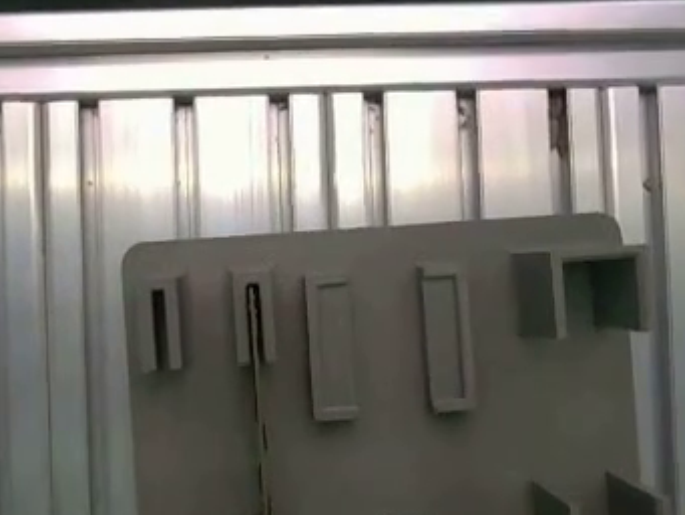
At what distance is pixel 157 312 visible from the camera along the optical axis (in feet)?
1.000

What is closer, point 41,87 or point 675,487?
point 41,87

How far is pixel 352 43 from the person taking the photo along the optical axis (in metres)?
0.339

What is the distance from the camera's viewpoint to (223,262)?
32.1 cm

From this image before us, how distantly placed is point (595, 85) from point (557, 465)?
163 mm

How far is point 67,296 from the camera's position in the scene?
0.323 m

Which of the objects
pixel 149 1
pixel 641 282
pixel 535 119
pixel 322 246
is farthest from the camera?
pixel 149 1

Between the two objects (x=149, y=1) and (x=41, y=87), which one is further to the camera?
(x=149, y=1)

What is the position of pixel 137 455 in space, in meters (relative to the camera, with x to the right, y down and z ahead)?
(-0.083, 0.080, 0.317)

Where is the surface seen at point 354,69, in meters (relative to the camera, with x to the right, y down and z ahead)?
(0.005, -0.080, 0.339)

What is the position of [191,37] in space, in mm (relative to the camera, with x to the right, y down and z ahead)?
(-63, -92, 329)

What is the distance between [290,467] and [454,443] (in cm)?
6.8

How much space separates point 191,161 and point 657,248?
8.06 inches

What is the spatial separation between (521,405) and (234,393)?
11.8 centimetres

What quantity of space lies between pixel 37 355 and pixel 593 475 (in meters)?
0.236

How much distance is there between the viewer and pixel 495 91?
345 mm

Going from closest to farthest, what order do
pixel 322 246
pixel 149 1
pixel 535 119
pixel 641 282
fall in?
1. pixel 641 282
2. pixel 322 246
3. pixel 535 119
4. pixel 149 1

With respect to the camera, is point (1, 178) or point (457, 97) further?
point (457, 97)

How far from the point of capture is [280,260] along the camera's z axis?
32.4 centimetres

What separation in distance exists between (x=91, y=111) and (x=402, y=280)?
149 mm

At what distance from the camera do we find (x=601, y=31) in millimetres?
350

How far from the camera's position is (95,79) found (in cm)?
32.5

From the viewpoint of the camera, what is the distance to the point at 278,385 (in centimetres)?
32.3
